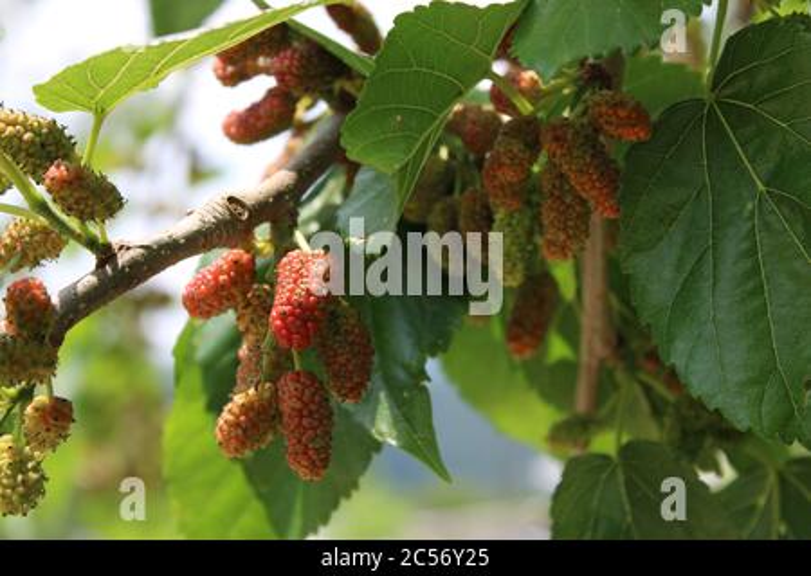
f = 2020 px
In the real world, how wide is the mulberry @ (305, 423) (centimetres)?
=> 1.1 cm
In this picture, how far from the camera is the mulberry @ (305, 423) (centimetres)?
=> 42.9 cm
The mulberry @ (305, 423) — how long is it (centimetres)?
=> 2.3 cm
